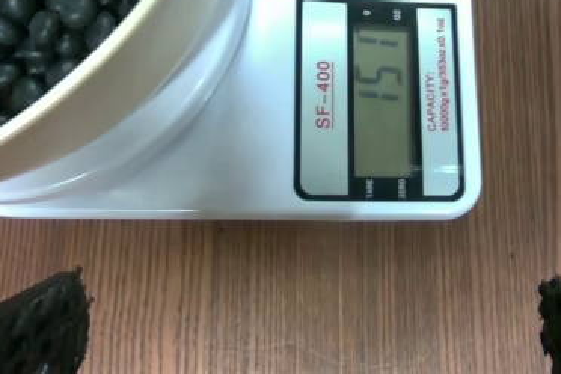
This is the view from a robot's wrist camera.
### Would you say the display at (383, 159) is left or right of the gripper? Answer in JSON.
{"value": "right"}

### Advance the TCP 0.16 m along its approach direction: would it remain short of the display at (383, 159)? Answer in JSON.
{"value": false}

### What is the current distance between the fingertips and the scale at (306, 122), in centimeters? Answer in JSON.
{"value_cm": 7.1}

